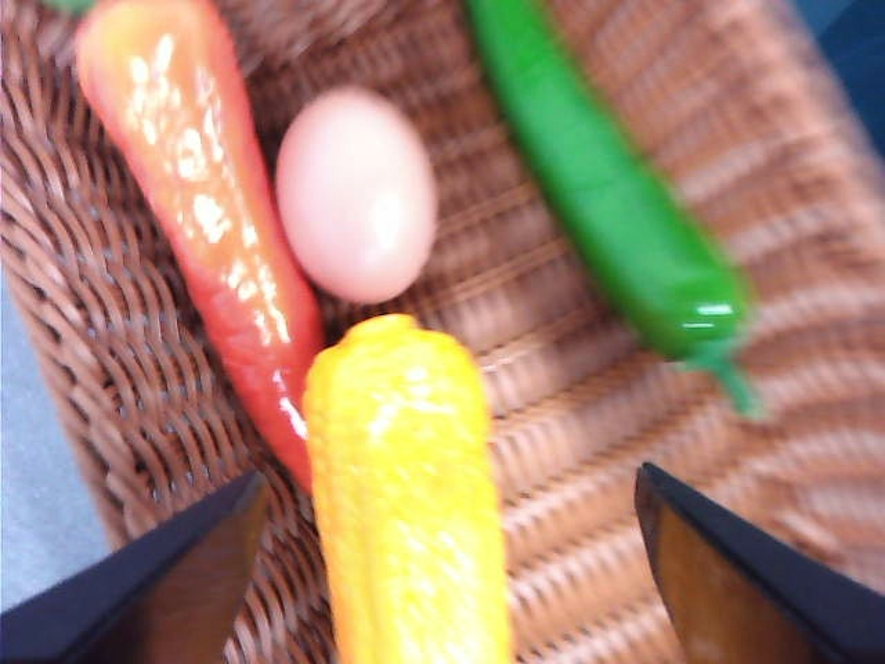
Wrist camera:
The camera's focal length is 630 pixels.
Estimate where the red-orange carrot is relative to the camera in 3D, returning x, y, z in cm with axes x right, y down, z forward. (-6.3, -2.5, 16.4)
Please report the offset of the pale egg from the fingertips as a signed x, y, z triple in cm along the camera axes x right, y down, z forward. (-2.6, -6.7, 4.4)
With x right, y down, z forward as the camera axes, give the position of the green pepper relative to the gripper's fingertips in cm. (4.2, -6.4, 5.3)
from the fingertips to the ridged orange-yellow corn, what's the x, y, z offset in cm? axes are x right, y down, z forward. (-1.2, 0.8, 2.0)
